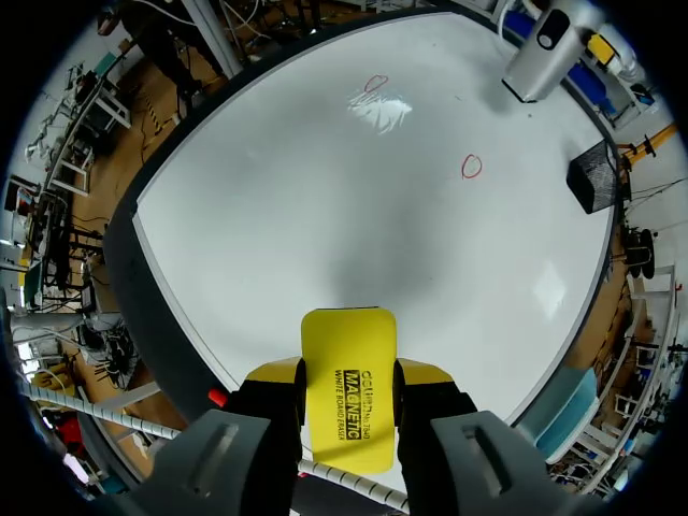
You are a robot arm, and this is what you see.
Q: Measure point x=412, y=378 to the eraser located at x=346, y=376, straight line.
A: Roughly 0.03 meters.
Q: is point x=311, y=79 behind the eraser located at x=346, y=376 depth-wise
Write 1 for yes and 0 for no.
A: 1
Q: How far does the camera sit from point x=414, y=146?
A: I'd say 0.21 meters.
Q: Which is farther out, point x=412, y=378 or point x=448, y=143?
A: The farther one is point x=448, y=143.
